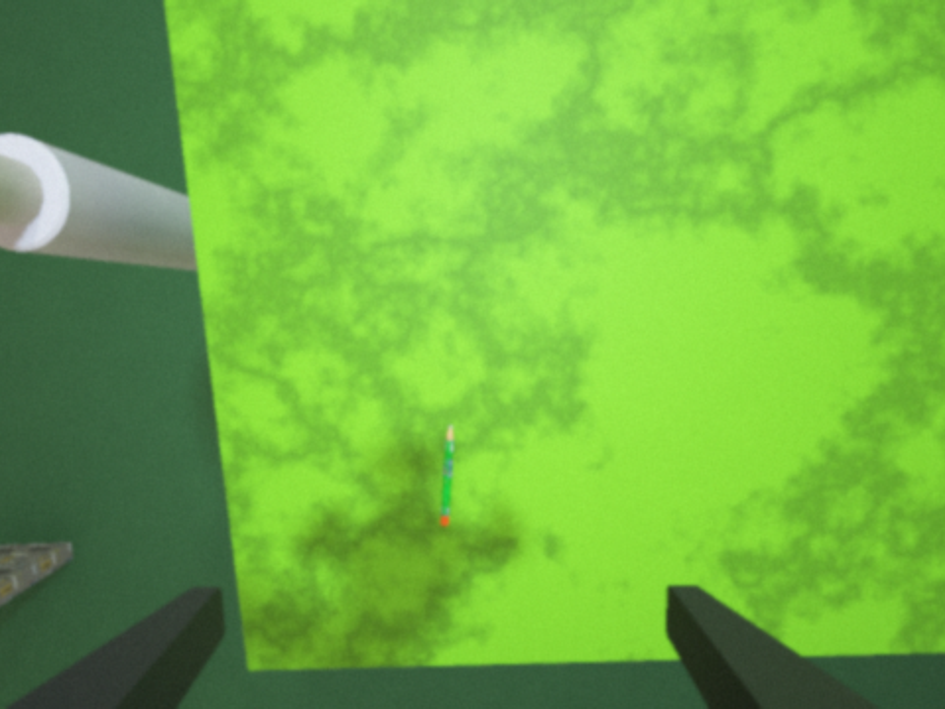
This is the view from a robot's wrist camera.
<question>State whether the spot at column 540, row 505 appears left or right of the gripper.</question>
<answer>right</answer>
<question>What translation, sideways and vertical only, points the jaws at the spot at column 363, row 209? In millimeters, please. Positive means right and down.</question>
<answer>[-74, -143]</answer>
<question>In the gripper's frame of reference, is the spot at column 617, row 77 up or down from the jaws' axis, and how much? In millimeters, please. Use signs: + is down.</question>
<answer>-240</answer>
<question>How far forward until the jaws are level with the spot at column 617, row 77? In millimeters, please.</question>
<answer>278</answer>
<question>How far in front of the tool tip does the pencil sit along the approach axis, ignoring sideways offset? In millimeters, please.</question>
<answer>269</answer>
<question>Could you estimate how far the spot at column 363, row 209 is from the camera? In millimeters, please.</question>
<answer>375</answer>
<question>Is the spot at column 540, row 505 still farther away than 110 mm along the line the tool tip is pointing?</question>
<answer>yes</answer>
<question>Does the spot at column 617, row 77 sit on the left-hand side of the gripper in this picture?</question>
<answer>no</answer>
